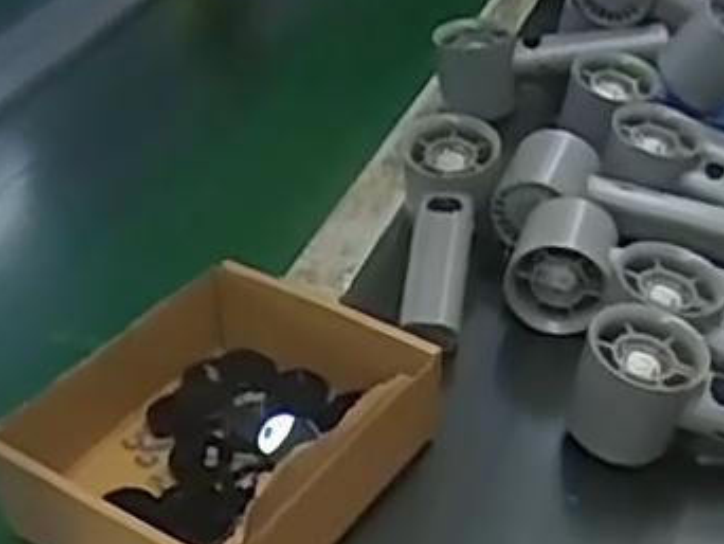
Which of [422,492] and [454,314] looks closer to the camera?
[422,492]

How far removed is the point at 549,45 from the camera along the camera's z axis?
0.826 metres

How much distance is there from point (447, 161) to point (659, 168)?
4.89 inches

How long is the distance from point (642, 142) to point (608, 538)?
276 millimetres

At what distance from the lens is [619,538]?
1.758 feet

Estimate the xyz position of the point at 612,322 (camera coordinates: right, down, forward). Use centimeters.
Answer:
(12.0, 2.4, 56.6)

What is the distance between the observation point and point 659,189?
27.34 inches

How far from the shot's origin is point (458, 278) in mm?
657

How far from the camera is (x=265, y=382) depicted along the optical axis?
0.608m

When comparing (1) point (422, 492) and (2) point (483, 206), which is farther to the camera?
(2) point (483, 206)

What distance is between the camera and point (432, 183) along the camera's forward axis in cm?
69.3

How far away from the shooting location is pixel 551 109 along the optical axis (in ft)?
2.792

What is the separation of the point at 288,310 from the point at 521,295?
0.133m

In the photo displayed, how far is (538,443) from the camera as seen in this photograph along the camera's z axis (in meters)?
0.595

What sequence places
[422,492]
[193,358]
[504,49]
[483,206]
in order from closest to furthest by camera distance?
[422,492]
[193,358]
[483,206]
[504,49]

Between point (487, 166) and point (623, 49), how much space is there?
19.1cm

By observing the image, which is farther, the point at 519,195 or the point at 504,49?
the point at 504,49

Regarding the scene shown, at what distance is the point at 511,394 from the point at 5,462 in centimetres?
25.6

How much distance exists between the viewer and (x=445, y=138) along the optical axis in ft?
2.364

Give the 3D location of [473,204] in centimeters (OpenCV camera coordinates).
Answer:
(6.5, -3.9, 69.6)

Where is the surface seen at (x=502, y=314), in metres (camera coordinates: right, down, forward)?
(0.077, 0.023, 0.653)

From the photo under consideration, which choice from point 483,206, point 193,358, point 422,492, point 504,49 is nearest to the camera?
point 422,492

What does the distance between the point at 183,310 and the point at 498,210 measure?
0.643ft
